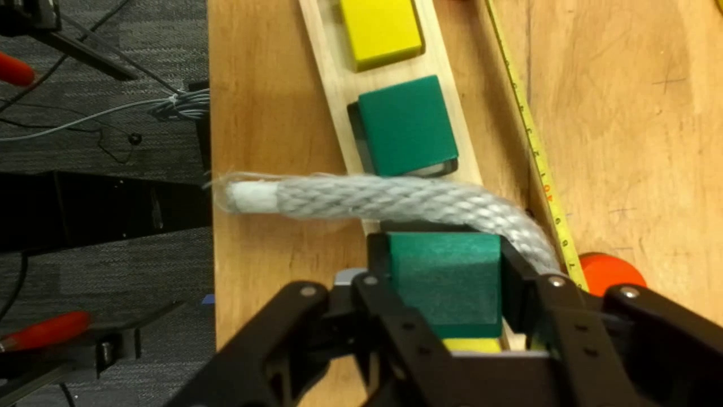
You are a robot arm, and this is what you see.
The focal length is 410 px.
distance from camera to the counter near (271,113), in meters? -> Approx. 0.184 m
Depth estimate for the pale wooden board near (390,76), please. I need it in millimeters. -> Approx. 172 mm
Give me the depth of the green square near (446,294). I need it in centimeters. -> Approx. 14.3 cm
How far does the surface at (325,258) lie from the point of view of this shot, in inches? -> Approx. 7.3 in
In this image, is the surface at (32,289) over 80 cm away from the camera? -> Yes
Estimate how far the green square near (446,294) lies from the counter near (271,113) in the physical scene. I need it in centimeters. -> Approx. 10.7 cm
